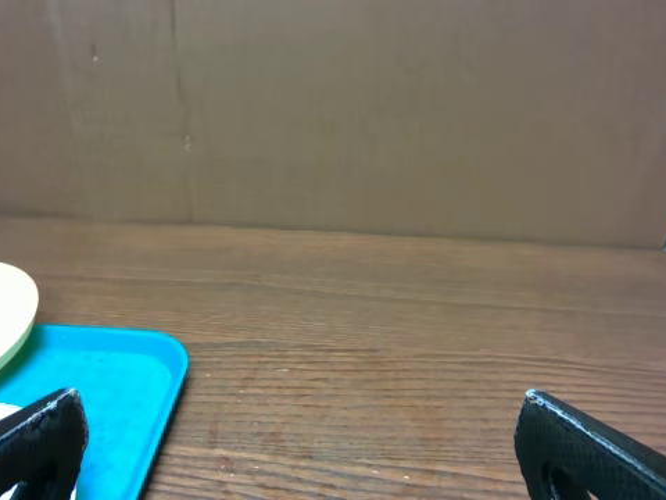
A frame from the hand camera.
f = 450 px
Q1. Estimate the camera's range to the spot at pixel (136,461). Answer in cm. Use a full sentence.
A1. From the lens, the spot at pixel (136,461) is about 27.9 centimeters away.

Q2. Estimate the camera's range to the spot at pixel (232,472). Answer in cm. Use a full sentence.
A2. From the lens, the spot at pixel (232,472) is about 28.1 centimeters away.

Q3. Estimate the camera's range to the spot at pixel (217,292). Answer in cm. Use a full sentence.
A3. From the lens, the spot at pixel (217,292) is about 46.9 centimeters away.

